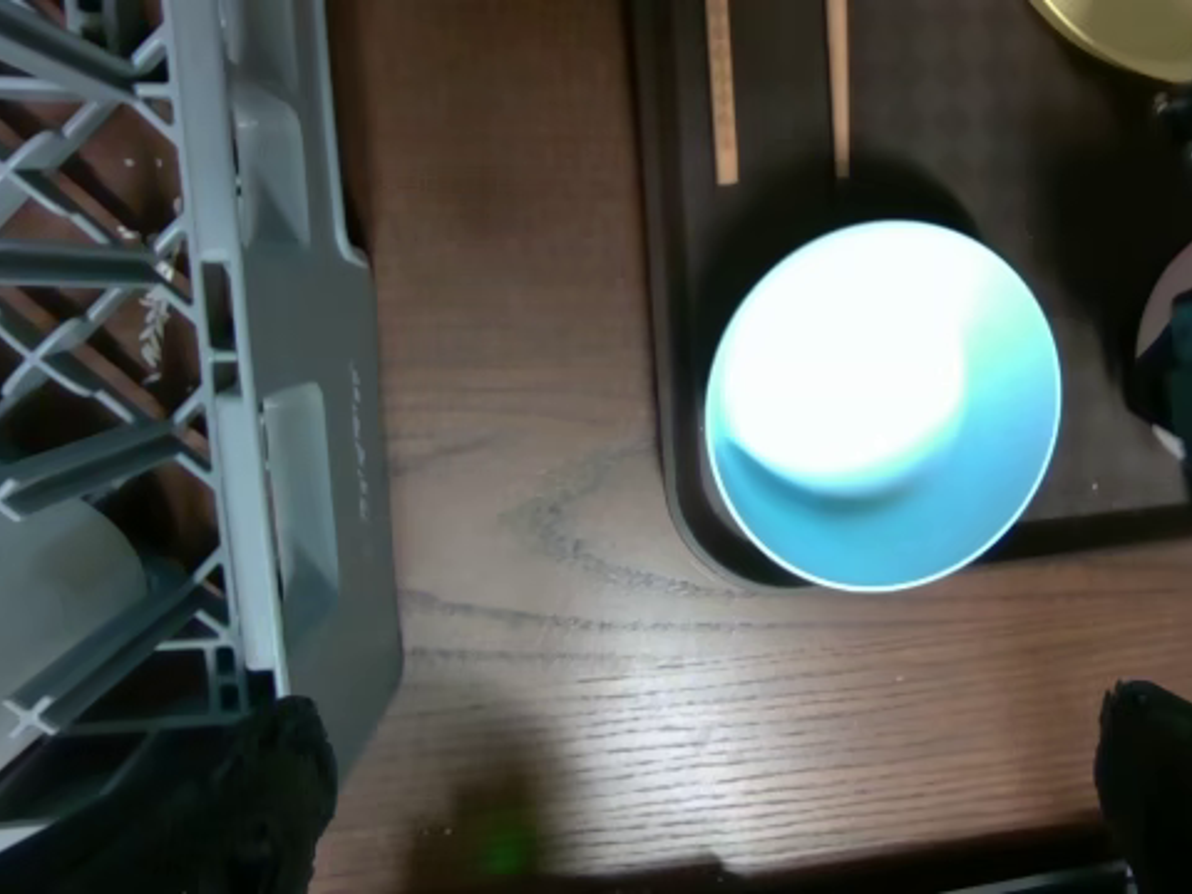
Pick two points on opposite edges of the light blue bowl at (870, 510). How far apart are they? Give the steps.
Physical span ≈ 11.9 cm
Edges: (882, 222), (882, 589)
Span in the image = 589 − 222 = 367 px
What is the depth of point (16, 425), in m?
0.256
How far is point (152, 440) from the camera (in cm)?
24.1
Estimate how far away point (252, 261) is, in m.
0.178
